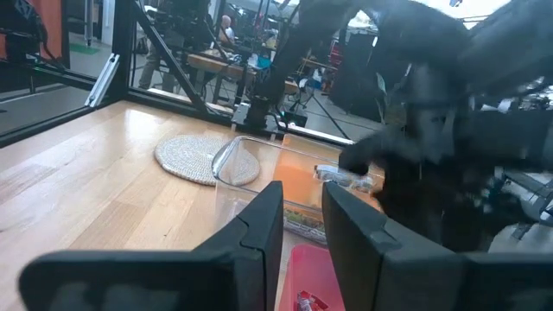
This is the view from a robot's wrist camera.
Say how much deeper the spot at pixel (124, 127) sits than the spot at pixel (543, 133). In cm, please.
37.5cm
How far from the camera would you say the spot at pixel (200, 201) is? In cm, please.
39.3cm
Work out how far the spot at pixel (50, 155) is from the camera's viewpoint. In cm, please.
39.3cm
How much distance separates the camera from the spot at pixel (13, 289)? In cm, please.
3.3cm
